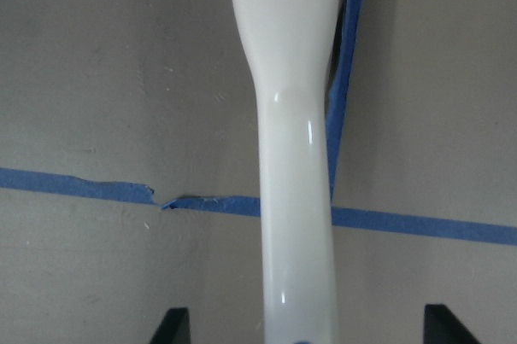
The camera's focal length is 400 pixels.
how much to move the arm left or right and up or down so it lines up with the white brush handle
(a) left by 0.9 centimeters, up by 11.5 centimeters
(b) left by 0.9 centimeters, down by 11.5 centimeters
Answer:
a
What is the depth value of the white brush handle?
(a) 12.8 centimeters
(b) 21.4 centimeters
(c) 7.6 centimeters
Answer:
a
